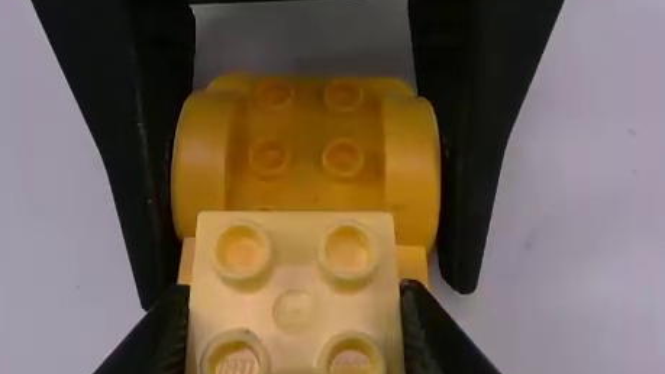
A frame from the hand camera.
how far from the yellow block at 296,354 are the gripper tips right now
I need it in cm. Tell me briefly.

The separation between the fingertips and the yellow block at 296,354 measures 1.4 centimetres.

